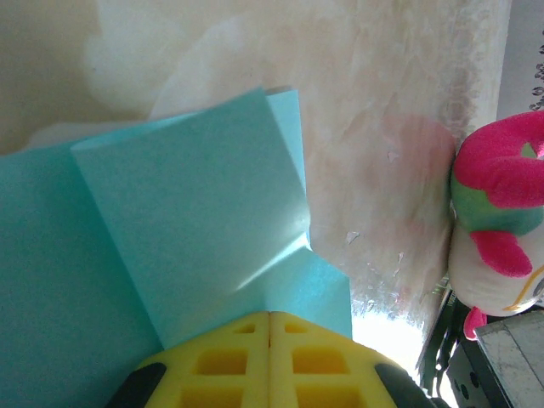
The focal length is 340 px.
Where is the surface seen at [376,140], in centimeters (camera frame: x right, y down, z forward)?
(4.9, -3.0, 14.9)

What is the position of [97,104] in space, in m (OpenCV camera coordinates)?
(-0.028, -0.017, 0.055)

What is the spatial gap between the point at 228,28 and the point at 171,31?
0.051 feet

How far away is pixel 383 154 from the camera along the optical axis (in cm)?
15.9

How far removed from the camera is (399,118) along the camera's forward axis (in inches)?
6.61

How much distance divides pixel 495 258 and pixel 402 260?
11.9cm

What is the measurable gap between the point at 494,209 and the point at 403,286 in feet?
0.346

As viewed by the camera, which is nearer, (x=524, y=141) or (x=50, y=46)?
(x=50, y=46)

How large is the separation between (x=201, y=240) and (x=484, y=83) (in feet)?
1.351

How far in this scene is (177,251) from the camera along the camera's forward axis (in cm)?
6.8

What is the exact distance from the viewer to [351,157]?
131 mm

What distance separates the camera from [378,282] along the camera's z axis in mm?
182

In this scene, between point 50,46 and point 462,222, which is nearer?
point 50,46

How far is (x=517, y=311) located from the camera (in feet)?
0.989

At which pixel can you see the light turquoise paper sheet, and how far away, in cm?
[187, 237], 7.0 cm

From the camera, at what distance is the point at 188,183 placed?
68 mm

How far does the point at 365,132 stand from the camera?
0.455ft

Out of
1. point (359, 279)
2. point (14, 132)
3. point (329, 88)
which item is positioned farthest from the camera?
point (359, 279)
